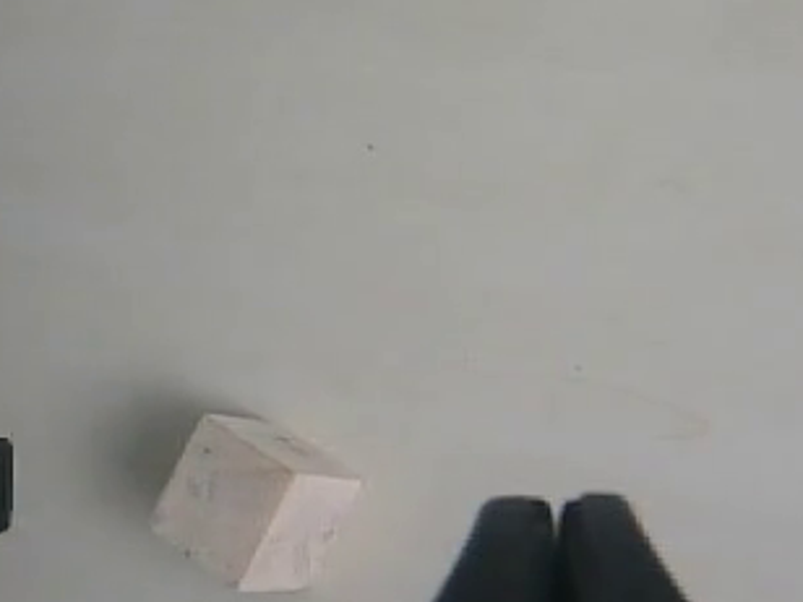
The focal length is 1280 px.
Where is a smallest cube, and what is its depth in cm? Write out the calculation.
Pixel: (251, 506)
Edge pixels: (176, 466), (330, 543)
Apparent size = √((330 − 176)² + (543 − 466)²) = 172 px
Actual size ≈ 5.3 cm
Depth = focal length × actual size ÷ apparent size = 1280 × 5.3 ÷ 172 = 39.4 cm
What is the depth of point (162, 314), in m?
0.460
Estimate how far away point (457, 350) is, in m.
0.407
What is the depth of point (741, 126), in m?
0.385
